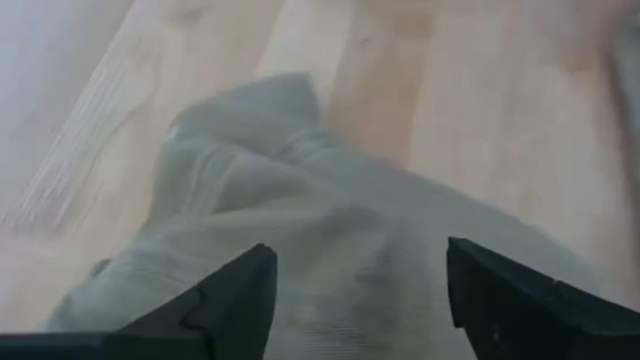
How far is the spot at (241, 264) from where the picture was taken?
A: 3 inches
B: 2 inches
A
Estimate the distance that separates the spot at (141, 83) and the spot at (241, 264).
A: 5 inches
B: 7 inches
C: 10 inches
D: 14 inches
B
Verify: the spot at (148, 111) has smaller depth from the camera than the spot at (606, 207).
A: No
B: Yes
A
What distance separates the spot at (128, 46) from the camera?
A: 9 inches
B: 1 inch
C: 2 inches
D: 4 inches
A
Can you tell if the spot at (141, 83) is more than 5 inches away from the camera?
A: No
B: Yes
B
How far is the spot at (236, 136) away from the spot at (606, 207)?
A: 4 inches
B: 15 inches
C: 30 inches
D: 7 inches
D
